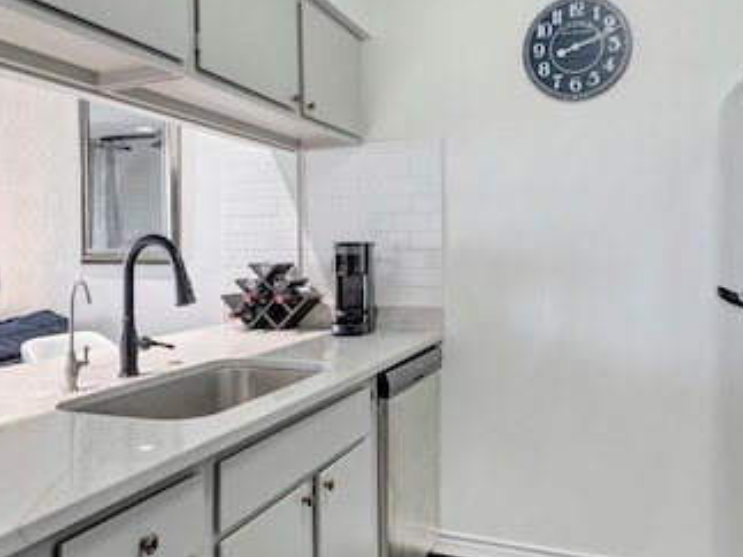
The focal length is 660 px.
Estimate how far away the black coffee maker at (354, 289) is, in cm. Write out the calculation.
Edge pixels: (355, 241), (354, 336)
Real size ≈ 37.8 cm
Size in the image = √((355 − 354)² + (336 − 241)²) = 95 px
Distance from the camera = focal length × real size / size in the image = 660 × 37.8 / 95 = 262.6 cm
